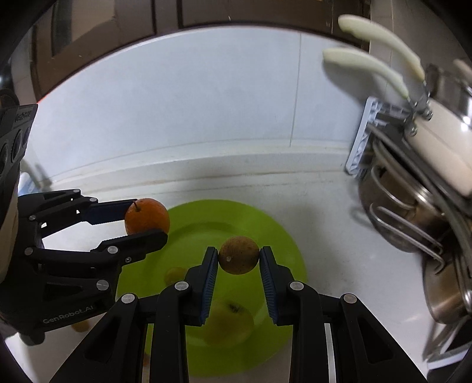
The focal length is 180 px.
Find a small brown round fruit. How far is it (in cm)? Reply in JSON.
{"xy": [238, 255], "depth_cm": 10.9}
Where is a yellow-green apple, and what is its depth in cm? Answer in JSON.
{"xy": [229, 324], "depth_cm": 12.1}
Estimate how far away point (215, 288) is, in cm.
18.5
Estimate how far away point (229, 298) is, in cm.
17.6
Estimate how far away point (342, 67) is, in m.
0.188
